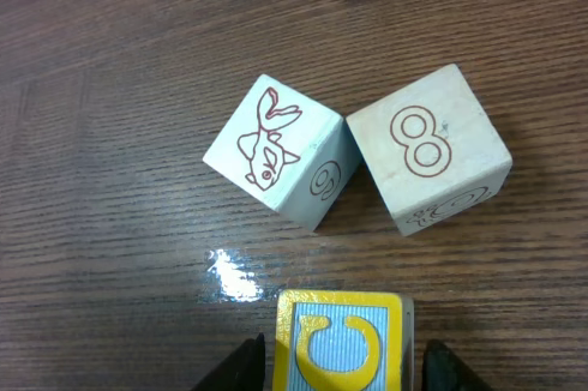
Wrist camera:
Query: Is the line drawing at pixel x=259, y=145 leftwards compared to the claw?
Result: Yes.
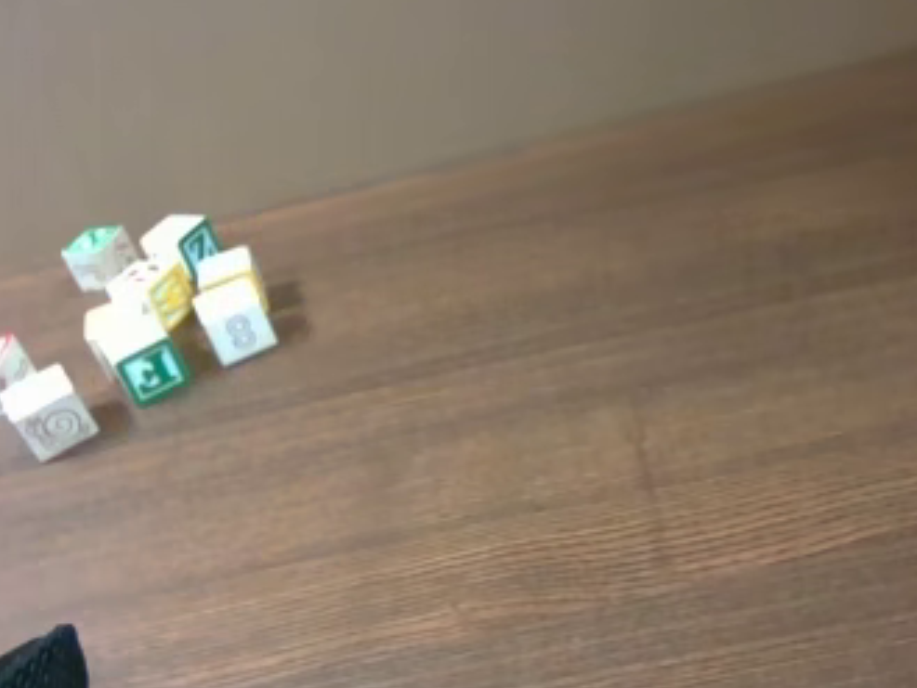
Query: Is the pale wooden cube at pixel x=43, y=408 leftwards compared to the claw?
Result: Yes.
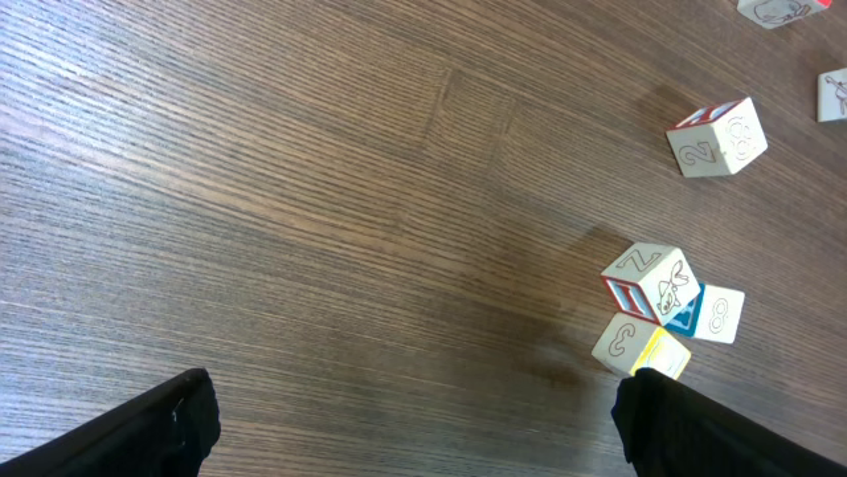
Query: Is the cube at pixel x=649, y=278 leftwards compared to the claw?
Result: No.
